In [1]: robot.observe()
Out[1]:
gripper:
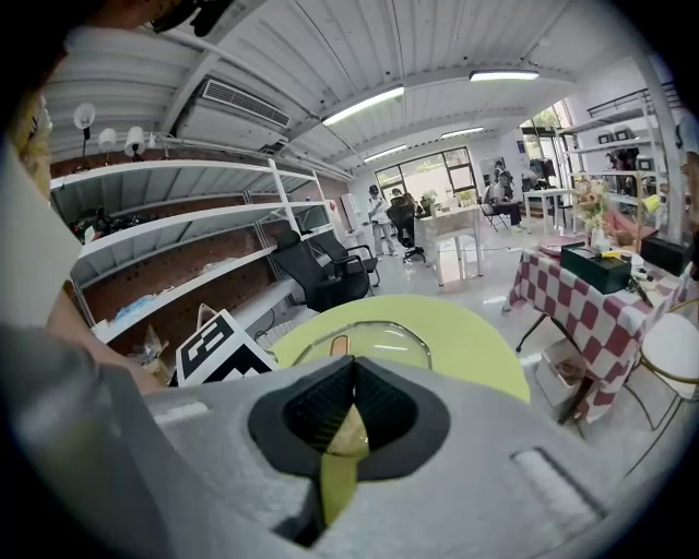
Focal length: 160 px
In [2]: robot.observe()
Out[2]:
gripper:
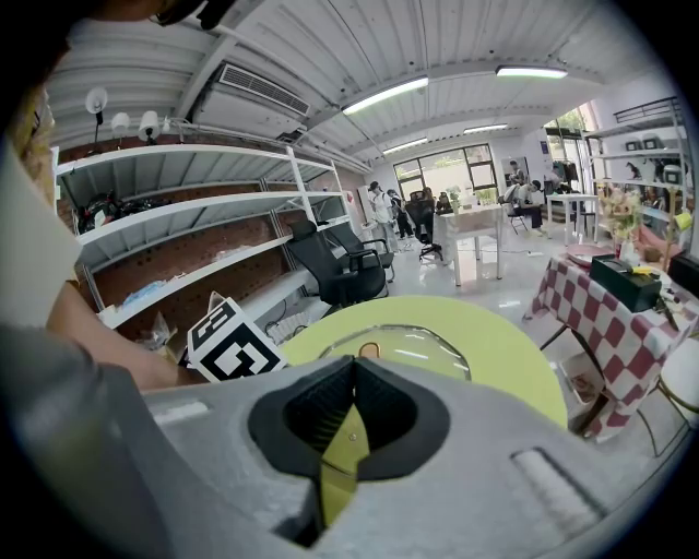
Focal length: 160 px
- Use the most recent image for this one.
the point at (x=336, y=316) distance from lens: 0.51 m
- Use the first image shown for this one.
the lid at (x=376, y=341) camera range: 0.36 m
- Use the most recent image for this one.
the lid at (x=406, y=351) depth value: 0.31 m
